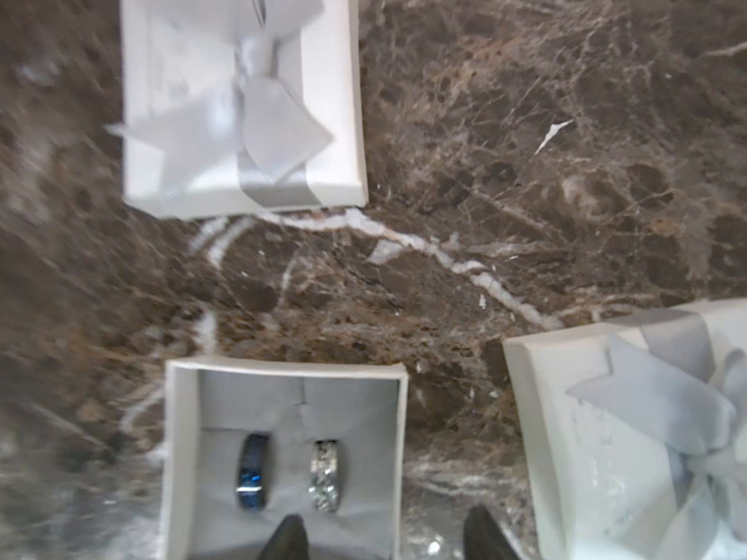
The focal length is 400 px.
Is the pixel column number of the grey ribbon bow @ (690,403) lower than that of the image's centre column? -> no
To set a sponge in the same half of the image as the grey ribbon bow @ (690,403), should the robot put it in the left or right half? -> right
